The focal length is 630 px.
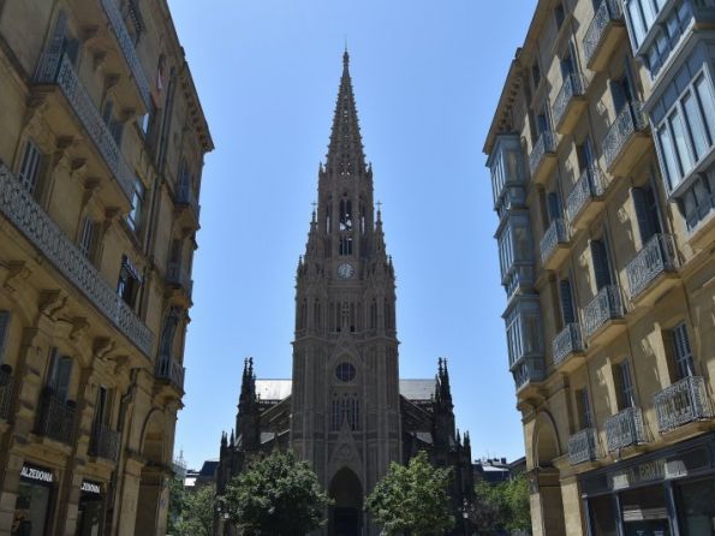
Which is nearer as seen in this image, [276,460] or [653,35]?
[653,35]

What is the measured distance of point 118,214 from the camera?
1596cm

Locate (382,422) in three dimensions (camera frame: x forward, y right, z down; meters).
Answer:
(65.56, 2.63, 16.19)

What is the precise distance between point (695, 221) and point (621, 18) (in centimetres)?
627

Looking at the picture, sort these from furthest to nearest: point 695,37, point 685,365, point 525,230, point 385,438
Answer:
point 385,438
point 525,230
point 685,365
point 695,37

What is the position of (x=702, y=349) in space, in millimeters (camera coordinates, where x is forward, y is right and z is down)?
(11957, 6523, 1536)

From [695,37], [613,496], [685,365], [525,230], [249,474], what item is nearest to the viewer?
[695,37]

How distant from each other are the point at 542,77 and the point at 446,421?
5499 centimetres

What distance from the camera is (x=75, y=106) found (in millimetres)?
12478

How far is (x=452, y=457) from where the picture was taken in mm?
68463

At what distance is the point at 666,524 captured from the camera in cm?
1348

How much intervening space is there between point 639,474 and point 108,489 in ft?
42.3

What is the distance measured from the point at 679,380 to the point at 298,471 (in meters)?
32.2

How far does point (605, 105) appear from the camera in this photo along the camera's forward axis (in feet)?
54.0

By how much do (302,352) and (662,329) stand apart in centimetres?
5739

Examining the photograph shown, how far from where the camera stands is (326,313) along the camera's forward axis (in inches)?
2823

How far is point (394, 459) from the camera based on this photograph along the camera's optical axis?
64.0m

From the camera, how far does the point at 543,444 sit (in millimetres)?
21754

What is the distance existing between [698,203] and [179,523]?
262ft

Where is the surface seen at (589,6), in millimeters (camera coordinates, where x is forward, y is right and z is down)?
(17378, 6396, -7212)

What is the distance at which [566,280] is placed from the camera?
19568 mm

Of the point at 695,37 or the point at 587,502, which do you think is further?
the point at 587,502

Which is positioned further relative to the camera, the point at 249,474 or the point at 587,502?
the point at 249,474
